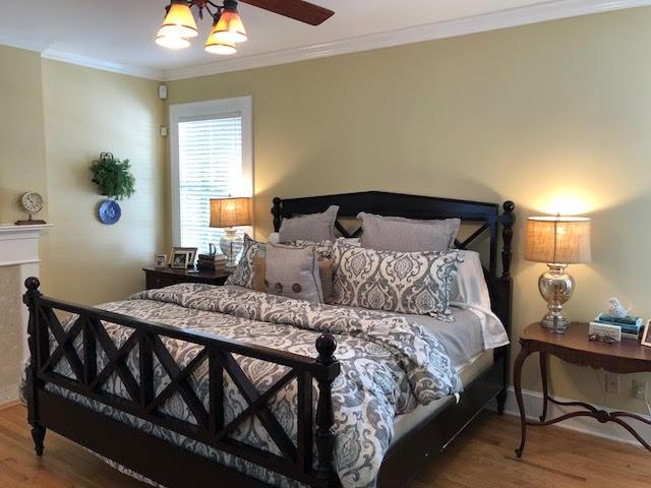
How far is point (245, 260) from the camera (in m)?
3.561
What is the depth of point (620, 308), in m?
2.922
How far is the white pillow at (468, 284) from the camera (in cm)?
324.8
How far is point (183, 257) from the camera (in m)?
4.602
